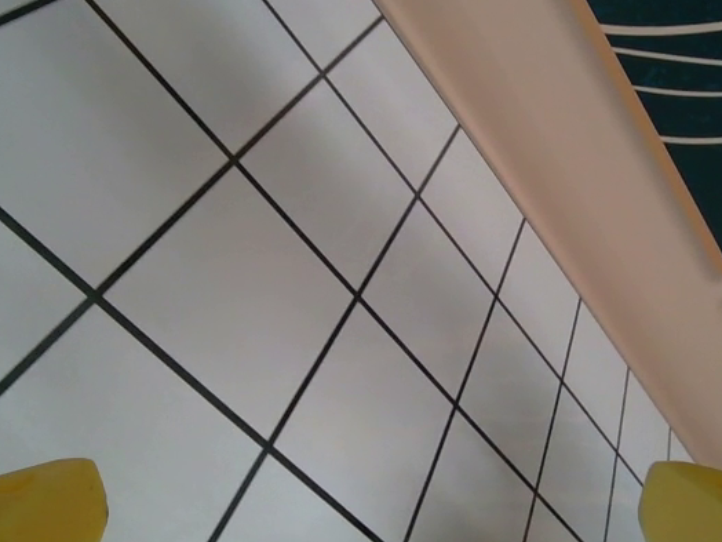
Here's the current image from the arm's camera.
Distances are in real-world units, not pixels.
point [436, 436] to point [76, 531] straight line - 0.262 m
point [681, 324] to point [190, 156] straight line - 0.476 m
point [79, 373] to point [469, 112] straight line - 0.362 m
point [76, 531] distance from lens - 0.084 m
farther from camera (point [681, 324] vs point [190, 156]) - point [681, 324]
